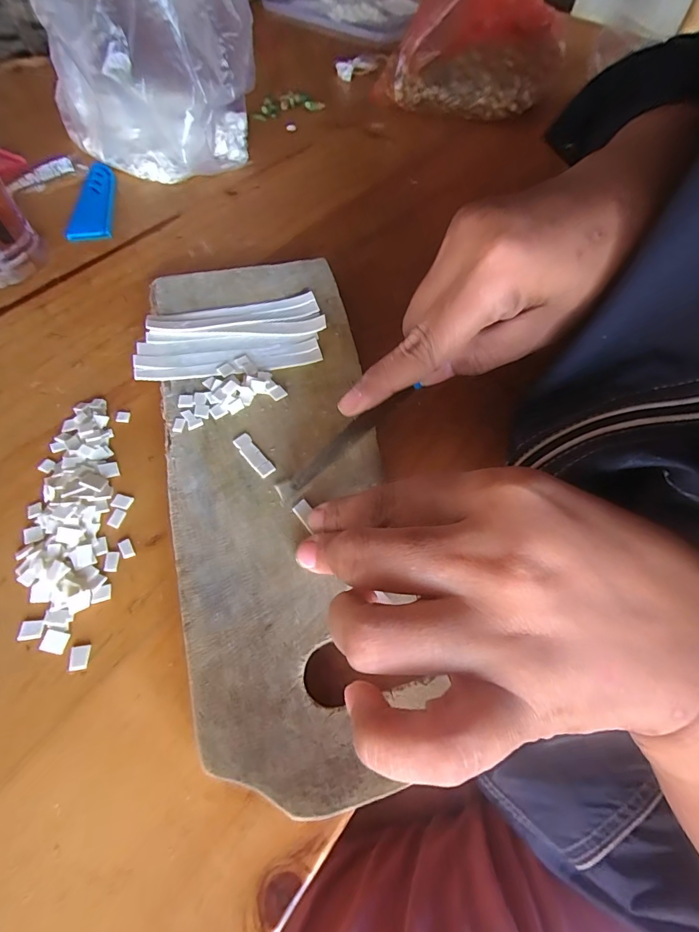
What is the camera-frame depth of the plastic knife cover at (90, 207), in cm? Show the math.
Edge pixels: (105, 164), (75, 242)
Real size parallel to the image plane ≈ 6.0 cm
Size in pixels = √((105 - 75)² + (242 - 164)²) = 84 px
Focal length ≈ 440 px
Distance from the camera = focal length × real size / size in pixels = 440 × 6.0 / 84 = 31.4 cm
